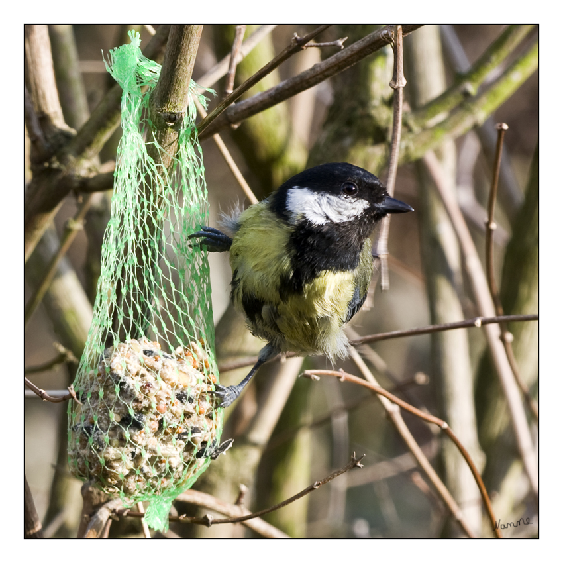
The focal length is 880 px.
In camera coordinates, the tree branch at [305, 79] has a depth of 11.7in.
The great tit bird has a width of 2.6in.
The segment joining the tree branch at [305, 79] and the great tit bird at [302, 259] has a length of 2.5in.
